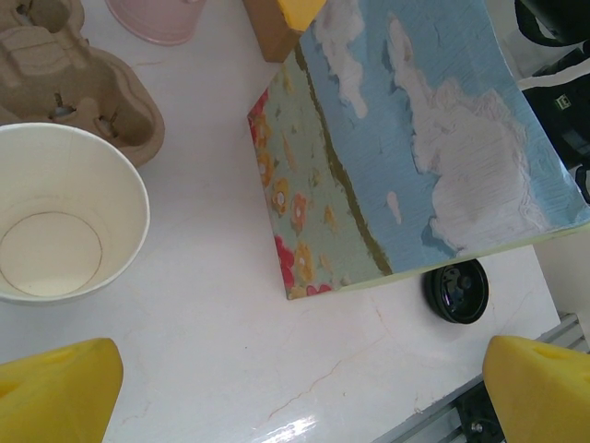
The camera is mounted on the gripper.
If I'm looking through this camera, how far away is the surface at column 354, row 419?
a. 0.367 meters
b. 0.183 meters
a
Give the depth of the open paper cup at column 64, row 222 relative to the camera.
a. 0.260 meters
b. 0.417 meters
a
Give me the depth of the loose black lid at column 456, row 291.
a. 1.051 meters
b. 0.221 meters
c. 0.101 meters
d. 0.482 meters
d
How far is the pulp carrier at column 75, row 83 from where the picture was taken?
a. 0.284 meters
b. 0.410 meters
a
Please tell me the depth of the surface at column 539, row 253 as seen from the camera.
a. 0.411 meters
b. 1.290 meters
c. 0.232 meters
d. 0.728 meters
d
